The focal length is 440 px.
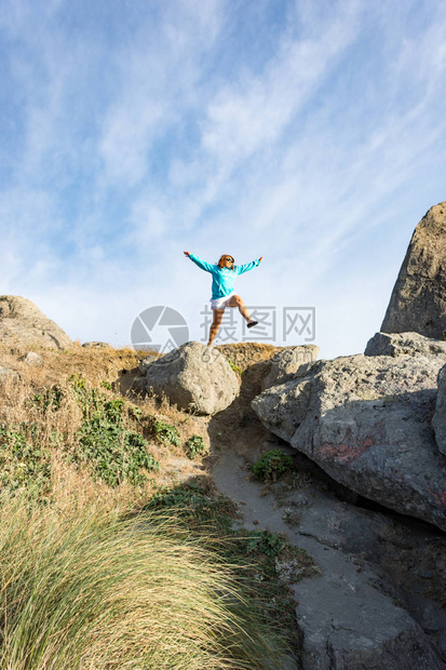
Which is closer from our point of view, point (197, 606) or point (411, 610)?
point (197, 606)

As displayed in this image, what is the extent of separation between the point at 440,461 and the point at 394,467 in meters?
0.66

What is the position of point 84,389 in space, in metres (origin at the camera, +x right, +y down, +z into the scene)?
(-3.28, 1.29, 10.49)

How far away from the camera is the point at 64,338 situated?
17328mm

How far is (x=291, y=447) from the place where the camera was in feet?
33.7

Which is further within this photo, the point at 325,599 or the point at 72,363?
the point at 72,363

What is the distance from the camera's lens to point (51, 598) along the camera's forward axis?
13.4ft

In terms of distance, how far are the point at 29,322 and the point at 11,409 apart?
9680 mm

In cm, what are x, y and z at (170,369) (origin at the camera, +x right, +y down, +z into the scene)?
(-143, 92, 1192)

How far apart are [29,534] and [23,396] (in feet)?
17.4

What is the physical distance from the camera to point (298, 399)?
9.83 m

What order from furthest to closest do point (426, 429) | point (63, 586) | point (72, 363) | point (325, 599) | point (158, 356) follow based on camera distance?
point (158, 356) > point (72, 363) > point (426, 429) > point (325, 599) > point (63, 586)

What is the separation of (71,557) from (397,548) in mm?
5545

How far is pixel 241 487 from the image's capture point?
9523mm

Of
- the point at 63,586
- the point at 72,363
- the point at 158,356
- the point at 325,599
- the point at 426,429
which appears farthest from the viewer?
the point at 158,356

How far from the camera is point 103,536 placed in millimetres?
5250

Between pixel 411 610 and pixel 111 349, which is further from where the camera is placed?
pixel 111 349

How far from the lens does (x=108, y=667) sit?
388 centimetres

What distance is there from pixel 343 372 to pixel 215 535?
14.3 feet

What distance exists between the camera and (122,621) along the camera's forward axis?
399 centimetres

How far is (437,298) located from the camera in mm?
14023

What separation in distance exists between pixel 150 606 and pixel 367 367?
6729mm

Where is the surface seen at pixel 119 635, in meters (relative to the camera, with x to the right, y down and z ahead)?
(-0.94, 2.72, 3.99)
